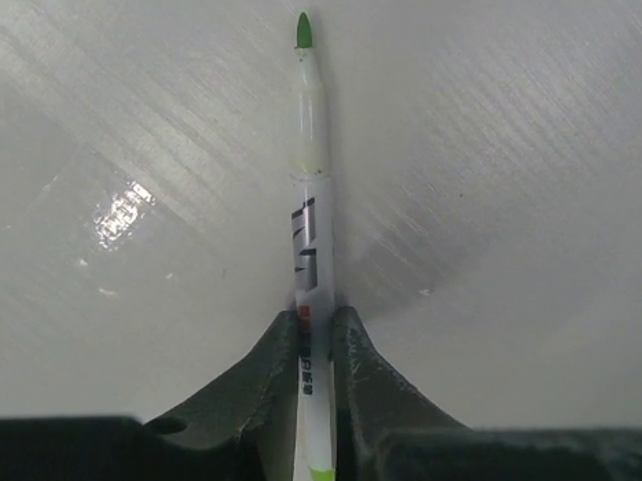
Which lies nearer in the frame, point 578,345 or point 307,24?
point 307,24

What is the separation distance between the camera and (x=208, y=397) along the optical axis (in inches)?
3.58

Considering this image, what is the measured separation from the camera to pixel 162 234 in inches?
5.42

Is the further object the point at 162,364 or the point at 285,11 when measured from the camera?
the point at 162,364

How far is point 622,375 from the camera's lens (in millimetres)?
153

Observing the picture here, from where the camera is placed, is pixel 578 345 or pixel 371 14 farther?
pixel 578 345

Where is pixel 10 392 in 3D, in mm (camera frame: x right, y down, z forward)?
(-92, 45, 163)

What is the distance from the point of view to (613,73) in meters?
0.116

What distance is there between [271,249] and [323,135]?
34 mm

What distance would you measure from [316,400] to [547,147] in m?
0.090

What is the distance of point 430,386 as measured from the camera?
0.514 feet

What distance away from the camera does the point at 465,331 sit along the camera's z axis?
14.8 cm

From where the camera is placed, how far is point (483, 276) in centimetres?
14.0

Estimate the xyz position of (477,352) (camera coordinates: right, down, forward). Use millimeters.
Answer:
(45, 32, 151)

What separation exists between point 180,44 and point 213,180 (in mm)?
32

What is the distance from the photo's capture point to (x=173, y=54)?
118 millimetres

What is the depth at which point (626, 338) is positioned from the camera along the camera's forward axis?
147mm

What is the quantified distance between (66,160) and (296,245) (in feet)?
0.192

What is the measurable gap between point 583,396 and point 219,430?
126mm

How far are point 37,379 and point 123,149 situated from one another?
0.079m

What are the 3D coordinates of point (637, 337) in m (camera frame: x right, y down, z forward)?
(0.090, 0.028, 0.147)
